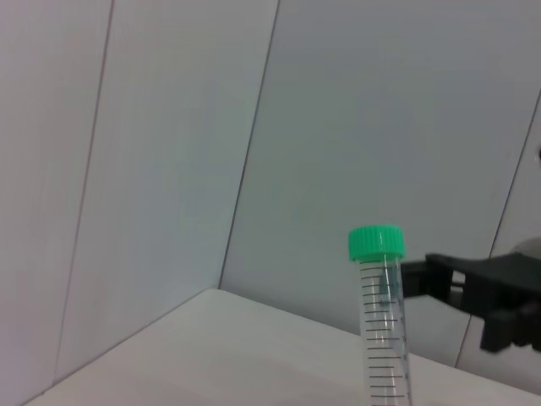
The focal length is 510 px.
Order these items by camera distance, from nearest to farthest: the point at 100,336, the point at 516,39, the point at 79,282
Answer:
1. the point at 79,282
2. the point at 100,336
3. the point at 516,39

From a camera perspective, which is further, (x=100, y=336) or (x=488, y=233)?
(x=488, y=233)

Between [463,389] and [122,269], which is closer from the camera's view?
[122,269]

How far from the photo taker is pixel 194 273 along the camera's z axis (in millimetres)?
761

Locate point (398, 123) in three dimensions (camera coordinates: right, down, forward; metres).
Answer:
(0.195, -0.120, 0.755)

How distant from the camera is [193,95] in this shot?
603 millimetres

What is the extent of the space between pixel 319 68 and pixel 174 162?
301 mm

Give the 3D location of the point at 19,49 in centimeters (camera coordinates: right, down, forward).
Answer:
(-16.4, -10.5, 35.0)

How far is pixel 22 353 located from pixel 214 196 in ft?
1.182

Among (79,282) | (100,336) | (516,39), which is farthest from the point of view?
(516,39)

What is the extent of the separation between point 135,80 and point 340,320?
50.7 cm

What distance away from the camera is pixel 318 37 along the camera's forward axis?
0.774 meters

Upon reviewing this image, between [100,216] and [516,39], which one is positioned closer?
[100,216]

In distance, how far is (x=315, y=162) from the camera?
798 mm

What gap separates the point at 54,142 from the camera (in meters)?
0.408

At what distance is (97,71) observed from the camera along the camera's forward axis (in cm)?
43.2

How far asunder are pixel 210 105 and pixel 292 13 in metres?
0.235

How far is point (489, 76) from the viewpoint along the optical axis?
0.713m

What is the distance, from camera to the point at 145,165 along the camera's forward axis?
0.547 m

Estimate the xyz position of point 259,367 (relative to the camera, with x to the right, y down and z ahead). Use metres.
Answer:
(-0.006, 0.196, 0.627)

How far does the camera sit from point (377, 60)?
0.753m

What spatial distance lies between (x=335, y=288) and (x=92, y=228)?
0.437 meters

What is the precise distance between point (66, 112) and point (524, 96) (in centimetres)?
59.2
